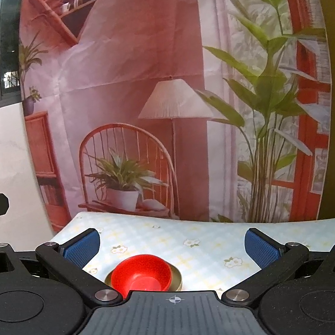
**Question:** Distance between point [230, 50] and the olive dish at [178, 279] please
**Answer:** Around 61.0cm

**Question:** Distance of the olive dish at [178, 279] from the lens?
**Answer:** Around 41.6cm

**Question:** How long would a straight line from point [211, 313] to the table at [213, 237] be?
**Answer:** Around 59.2cm

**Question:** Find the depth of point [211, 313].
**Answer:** Around 4.8cm

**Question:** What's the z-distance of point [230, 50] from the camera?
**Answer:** Around 57.0cm

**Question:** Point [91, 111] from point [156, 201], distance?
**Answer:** Around 41.2cm

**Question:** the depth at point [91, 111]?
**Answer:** Around 78.1cm

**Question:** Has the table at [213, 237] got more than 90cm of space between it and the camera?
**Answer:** No

